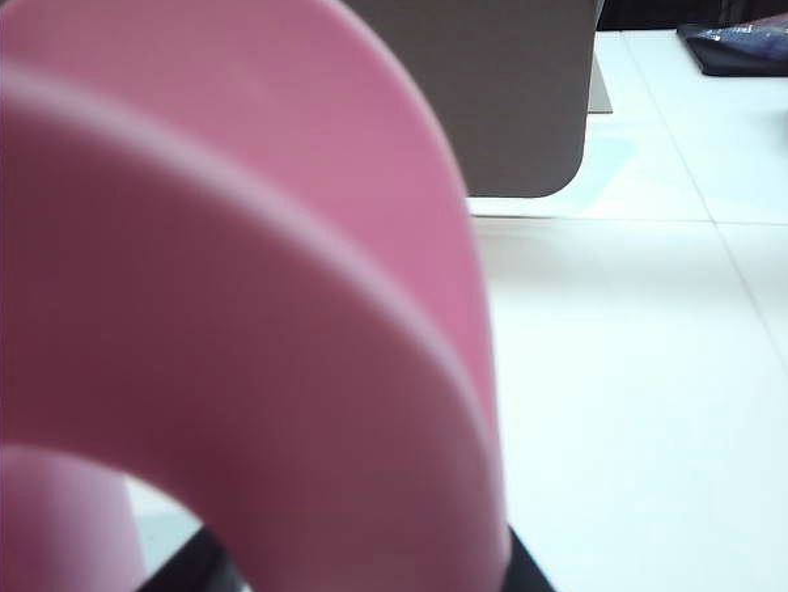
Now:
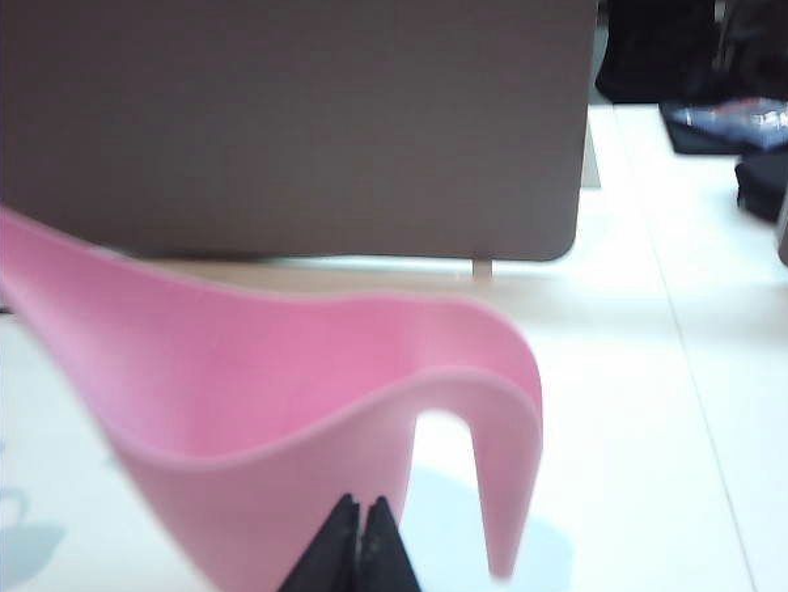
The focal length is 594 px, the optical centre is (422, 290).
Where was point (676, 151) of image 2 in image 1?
[703, 73]
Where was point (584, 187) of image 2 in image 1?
[592, 112]
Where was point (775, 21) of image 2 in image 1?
out of view
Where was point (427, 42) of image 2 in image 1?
out of view
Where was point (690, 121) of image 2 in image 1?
[719, 37]
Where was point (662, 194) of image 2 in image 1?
[695, 118]
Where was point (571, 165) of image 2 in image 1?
[577, 35]
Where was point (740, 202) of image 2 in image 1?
out of view
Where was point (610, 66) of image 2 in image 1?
[611, 20]
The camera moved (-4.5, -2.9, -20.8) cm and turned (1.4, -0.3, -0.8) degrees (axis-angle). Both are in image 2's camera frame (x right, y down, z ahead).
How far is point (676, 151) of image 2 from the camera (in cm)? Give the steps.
In image 1: (703, 73)
Lens distortion: small
Corrected for the turn = (703, 73) rotated by (-1.4, 0.3, 0.8) degrees = (707, 93)
Parallax in y = 93 - 151 = -58 px
Pixels from centre = 93 - 290 = -197 px
Depth = (focal length * move down - pixels from centre * move ahead) / parallax = (594 * (-2.9) - (-197) * (-20.8)) / (-58) = (-1722.6 - 4097.6) / (-58) = -5820.2 / (-58) = 100.3 cm
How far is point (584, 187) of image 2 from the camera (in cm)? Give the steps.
In image 1: (592, 112)
Lens distortion: small
Corrected for the turn = (592, 112) rotated by (-1.4, 0.3, 0.8) degrees = (597, 130)
Parallax in y = 130 - 187 = -57 px
Pixels from centre = 130 - 290 = -160 px
Depth = (focal length * move down - pixels from centre * move ahead) / parallax = (594 * (-2.9) - (-160) * (-20.8)) / (-57) = (-1722.6 - 3328) / (-57) = -5050.6 / (-57) = 88.6 cm
